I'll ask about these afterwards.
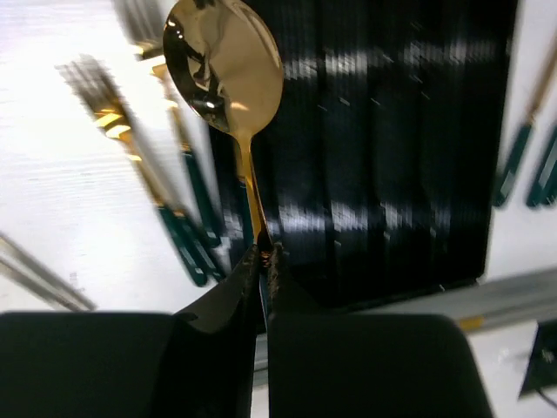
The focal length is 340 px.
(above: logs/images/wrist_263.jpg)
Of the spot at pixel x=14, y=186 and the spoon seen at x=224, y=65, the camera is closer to the spoon seen at x=224, y=65.
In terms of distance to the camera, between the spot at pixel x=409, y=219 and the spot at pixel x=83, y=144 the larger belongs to the spot at pixel x=409, y=219.
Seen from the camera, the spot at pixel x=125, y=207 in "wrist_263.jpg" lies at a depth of 10 inches.
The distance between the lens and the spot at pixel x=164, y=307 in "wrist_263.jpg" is 12 inches.
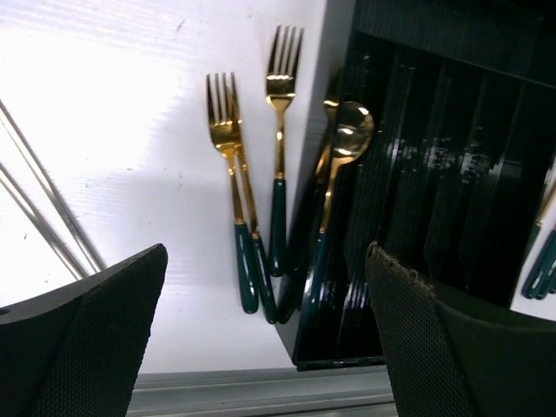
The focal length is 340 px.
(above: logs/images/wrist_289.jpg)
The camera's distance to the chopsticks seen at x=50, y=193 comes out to 9 inches.
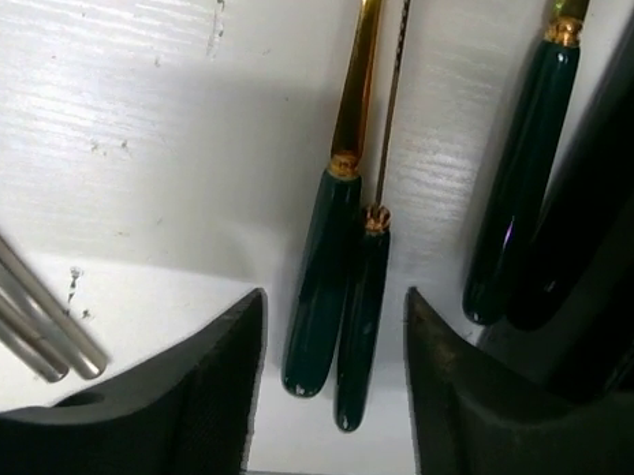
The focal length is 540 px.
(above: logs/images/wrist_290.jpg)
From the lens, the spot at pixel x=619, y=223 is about 5 inches away.
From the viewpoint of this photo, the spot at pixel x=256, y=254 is 6 inches away.
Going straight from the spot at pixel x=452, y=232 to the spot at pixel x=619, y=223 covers 2 inches.
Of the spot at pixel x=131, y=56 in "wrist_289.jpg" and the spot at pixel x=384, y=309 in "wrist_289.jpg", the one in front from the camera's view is the spot at pixel x=384, y=309 in "wrist_289.jpg".
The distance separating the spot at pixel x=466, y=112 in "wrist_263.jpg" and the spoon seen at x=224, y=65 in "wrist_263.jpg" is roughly 9 inches.
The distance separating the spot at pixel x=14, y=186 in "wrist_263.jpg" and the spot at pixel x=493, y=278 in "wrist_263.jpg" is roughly 18 inches.
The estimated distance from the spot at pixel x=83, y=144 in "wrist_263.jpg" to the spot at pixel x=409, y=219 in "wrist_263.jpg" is 11 inches.
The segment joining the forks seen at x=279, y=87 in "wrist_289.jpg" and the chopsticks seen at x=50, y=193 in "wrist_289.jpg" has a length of 7 inches.
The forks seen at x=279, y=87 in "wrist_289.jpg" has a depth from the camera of 10 inches.
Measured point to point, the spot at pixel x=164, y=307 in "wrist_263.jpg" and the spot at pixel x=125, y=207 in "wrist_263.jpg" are 4 inches apart.
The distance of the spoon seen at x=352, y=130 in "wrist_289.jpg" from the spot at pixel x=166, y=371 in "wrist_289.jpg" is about 10 inches.
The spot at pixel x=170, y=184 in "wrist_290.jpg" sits 5 inches from the camera.
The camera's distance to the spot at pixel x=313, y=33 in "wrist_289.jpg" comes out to 10 inches.
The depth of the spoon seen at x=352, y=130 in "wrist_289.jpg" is 9 inches.
